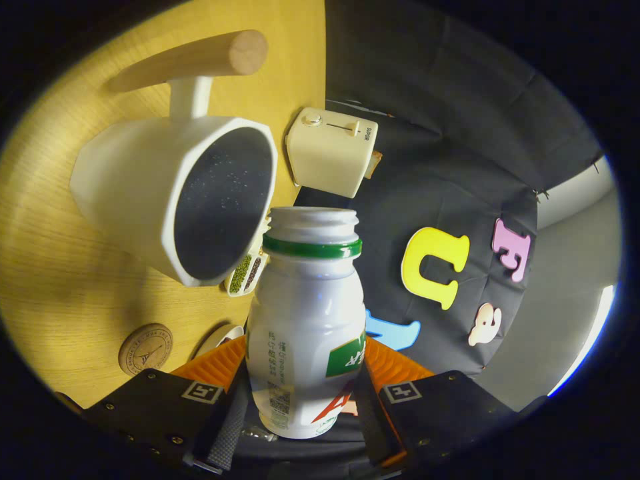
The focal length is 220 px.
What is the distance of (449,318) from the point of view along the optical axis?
0.714 metres

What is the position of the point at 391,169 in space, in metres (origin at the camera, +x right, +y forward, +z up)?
(0.293, 0.812, 0.327)

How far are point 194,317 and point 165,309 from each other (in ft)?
0.303

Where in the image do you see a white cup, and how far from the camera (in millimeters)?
(140,193), 51 millimeters

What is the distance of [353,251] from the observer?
0.278ft

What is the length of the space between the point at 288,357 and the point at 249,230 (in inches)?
3.32

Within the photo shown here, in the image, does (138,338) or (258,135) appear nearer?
(258,135)

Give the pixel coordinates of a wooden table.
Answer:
[60,266]

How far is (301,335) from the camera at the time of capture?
0.076 meters

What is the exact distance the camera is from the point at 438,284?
73.5 cm

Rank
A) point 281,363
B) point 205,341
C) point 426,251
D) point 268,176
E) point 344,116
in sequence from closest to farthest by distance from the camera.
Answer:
point 281,363
point 268,176
point 205,341
point 344,116
point 426,251

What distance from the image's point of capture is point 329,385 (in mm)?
80

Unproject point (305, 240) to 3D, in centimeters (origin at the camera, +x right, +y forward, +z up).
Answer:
(-0.5, 7.9, 0.0)

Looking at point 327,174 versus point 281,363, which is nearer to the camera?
point 281,363

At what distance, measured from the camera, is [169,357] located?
0.683 feet

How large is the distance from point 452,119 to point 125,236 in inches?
46.09

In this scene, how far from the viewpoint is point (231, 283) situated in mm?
344

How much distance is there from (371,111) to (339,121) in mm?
701

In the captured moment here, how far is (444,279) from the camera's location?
2.432 ft
